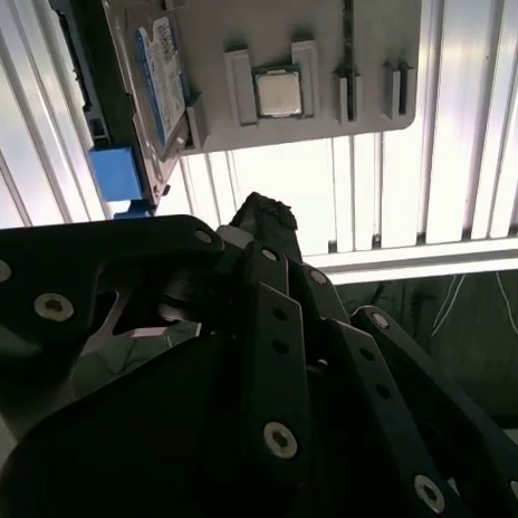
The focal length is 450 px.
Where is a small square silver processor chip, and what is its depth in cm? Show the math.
Pixel: (277, 85)
Opposite edges: (277, 70), (280, 116)
Size in the image = √((280 − 277)² + (116 − 70)²) = 46 px
Physical size ≈ 3.2 cm
Depth = focal length × physical size / size in the image = 450 × 3.2 / 46 = 31.3 cm
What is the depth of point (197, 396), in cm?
7.4
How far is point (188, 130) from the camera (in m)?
0.313
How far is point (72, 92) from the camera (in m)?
0.349
